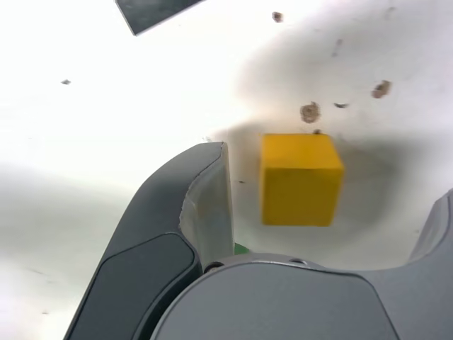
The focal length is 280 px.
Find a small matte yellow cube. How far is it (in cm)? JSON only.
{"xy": [301, 185], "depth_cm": 14.1}
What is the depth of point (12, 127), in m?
0.184
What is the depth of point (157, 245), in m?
0.073
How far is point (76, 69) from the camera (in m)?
0.159
